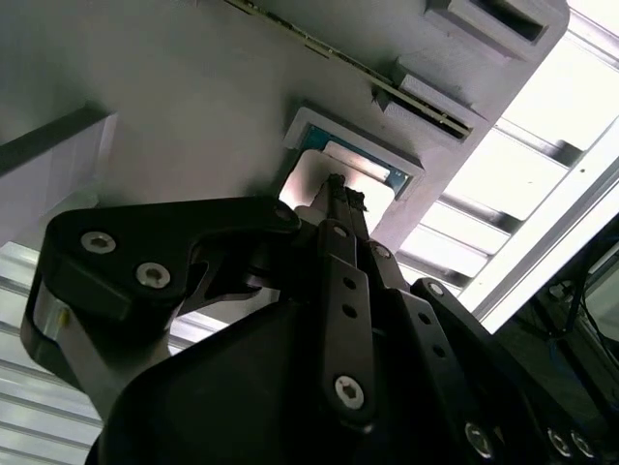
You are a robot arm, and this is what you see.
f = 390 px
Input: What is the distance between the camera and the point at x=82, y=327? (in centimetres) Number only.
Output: 7
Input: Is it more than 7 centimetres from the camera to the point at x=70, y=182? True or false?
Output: true
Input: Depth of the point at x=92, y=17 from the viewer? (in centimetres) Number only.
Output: 14
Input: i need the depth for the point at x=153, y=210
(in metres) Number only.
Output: 0.09
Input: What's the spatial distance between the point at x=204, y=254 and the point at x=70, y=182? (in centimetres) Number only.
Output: 9
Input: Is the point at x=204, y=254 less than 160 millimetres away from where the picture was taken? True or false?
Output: true
